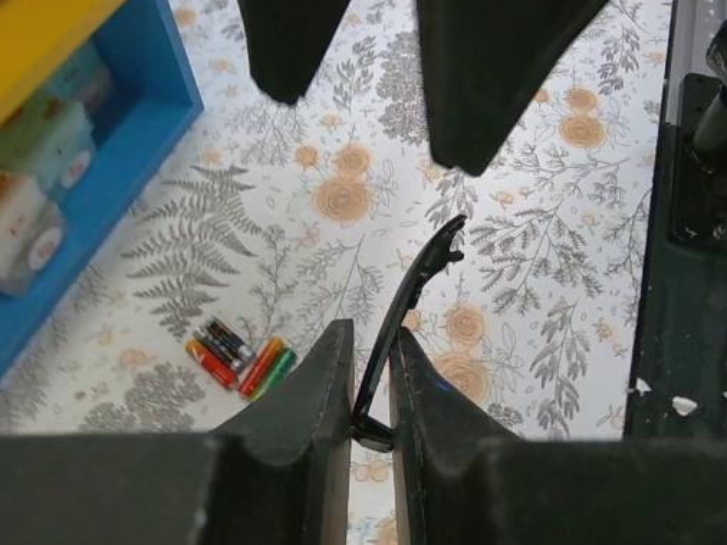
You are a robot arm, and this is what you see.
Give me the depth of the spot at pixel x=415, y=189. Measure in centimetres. 45.5 centimetres.
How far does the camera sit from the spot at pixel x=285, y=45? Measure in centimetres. 16.4 centimetres.
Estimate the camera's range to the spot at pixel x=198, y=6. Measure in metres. 0.582 metres.
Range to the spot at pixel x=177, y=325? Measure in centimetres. 39.6 centimetres.
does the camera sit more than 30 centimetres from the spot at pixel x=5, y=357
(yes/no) Yes.
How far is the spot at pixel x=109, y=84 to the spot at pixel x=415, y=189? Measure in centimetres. 28.3 centimetres.
